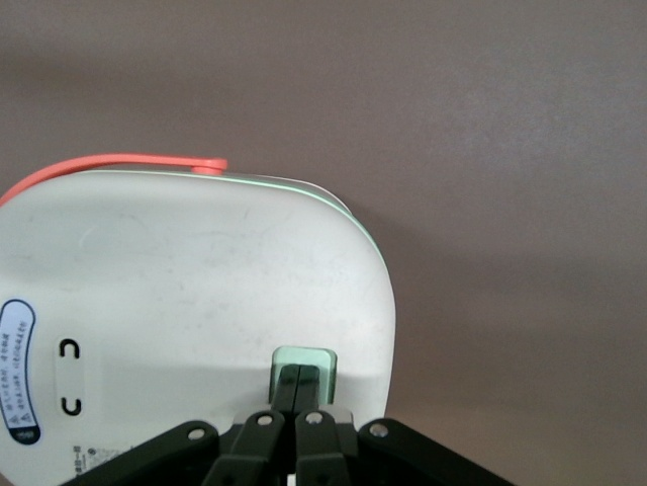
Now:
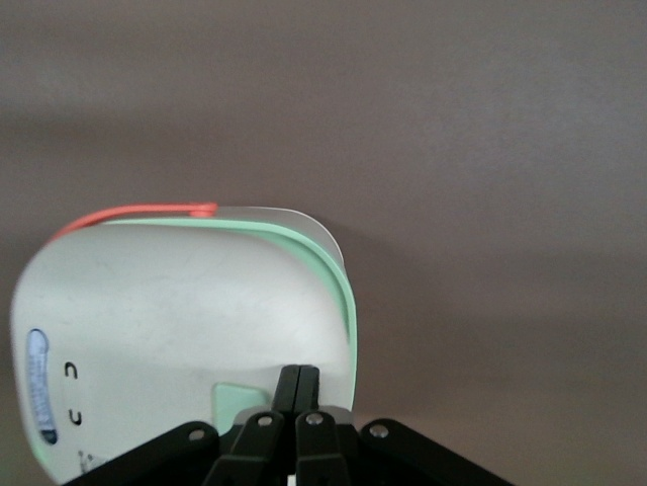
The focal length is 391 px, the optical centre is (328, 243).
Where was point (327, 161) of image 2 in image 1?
[351, 130]
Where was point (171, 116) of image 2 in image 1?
[172, 64]
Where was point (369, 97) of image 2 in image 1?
[405, 59]
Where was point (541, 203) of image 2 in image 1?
[589, 195]
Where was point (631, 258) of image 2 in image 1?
out of view
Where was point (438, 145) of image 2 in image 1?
[479, 120]
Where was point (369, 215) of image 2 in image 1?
[395, 195]
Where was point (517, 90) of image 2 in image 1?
[575, 63]
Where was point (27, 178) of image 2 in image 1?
out of view
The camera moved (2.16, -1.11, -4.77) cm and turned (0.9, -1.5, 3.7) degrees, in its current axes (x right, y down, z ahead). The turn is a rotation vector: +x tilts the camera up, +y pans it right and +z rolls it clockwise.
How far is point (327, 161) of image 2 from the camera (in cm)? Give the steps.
In image 1: (351, 130)
Lens distortion: small
Corrected for the turn = (351, 130) rotated by (-0.9, 1.5, -3.7) degrees = (354, 135)
Disparity in x = 354 − 327 = 27 px
Pixels from centre = 354 − 328 = 26 px
Depth = (focal length × move right − pixels from centre × move ahead) ÷ disparity = (391 × 2.16 − 26 × (-4.77)) ÷ 27 = (844.56 − (-124.02)) ÷ 27 = 968.58 ÷ 27 = 35.9 cm
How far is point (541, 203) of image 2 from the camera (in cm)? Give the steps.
In image 1: (589, 195)
Lens distortion: small
Corrected for the turn = (589, 195) rotated by (-0.9, 1.5, -3.7) degrees = (600, 183)
Disparity in x = 600 − 541 = 59 px
Pixels from centre = 600 − 328 = 272 px
Depth = (focal length × move right − pixels from centre × move ahead) ÷ disparity = (391 × 2.16 − 272 × (-4.77)) ÷ 59 = (844.56 − (-1297.44)) ÷ 59 = 2142 ÷ 59 = 36.3 cm
